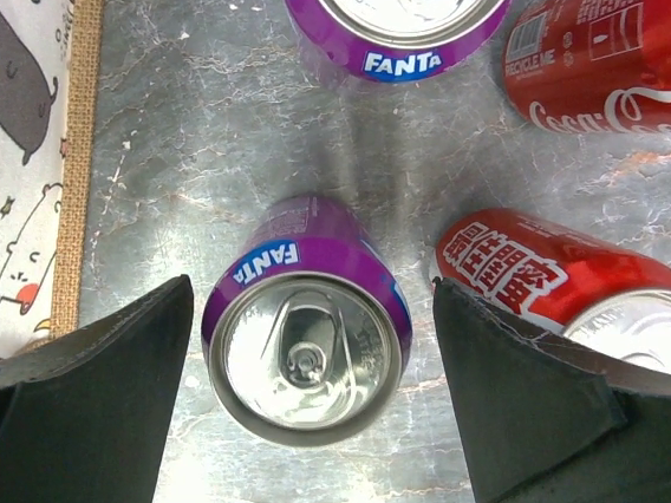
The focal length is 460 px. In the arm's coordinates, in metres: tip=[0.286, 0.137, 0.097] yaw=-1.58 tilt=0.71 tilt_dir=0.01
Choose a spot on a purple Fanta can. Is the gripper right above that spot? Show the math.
Purple Fanta can: at (308, 327)
Going straight down, the gripper lands at: (312, 293)
Offset right in the picture ≈ 0.000 m
Offset up in the picture ≈ -0.001 m
Picture right, in the arm's axes = (cos(yaw), sin(yaw)) = (cos(-1.58), sin(-1.58)) = (-0.009, -1.000)
Picture up, in the arm's axes = (-sin(yaw), cos(yaw)) = (1.000, -0.009)
Move = offset right · picture right + offset up · picture up = 0.000 · (-0.009, -1.000) + (-0.001) · (1.000, -0.009) = (-0.001, 0.000) m
New position = tip + move = (0.286, 0.137) + (-0.001, 0.000) = (0.285, 0.137) m
Distance to move = √((-0.001)² + 0.000²) = 0.001 m
Lined up (within 0.02 m)? 0.001 < 0.02, so yes
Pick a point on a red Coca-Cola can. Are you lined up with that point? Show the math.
Red Coca-Cola can: at (599, 57)
Going straight down, the gripper lands at: (312, 293)
Offset right in the picture ≈ 0.088 m
Offset up in the picture ≈ 0.075 m
Picture right, in the arm's axes = (cos(yaw), sin(yaw)) = (cos(-1.58), sin(-1.58)) = (-0.009, -1.000)
Picture up, in the arm's axes = (-sin(yaw), cos(yaw)) = (1.000, -0.009)
Move = offset right · picture right + offset up · picture up = 0.088 · (-0.009, -1.000) + 0.075 · (1.000, -0.009) = (0.074, -0.089) m
New position = tip + move = (0.286, 0.137) + (0.074, -0.089) = (0.360, 0.048) m
Distance to move = √(0.074² + (-0.089)²) = 0.116 m
Lined up (within 0.02 m)? 0.116 ≥ 0.02, so no
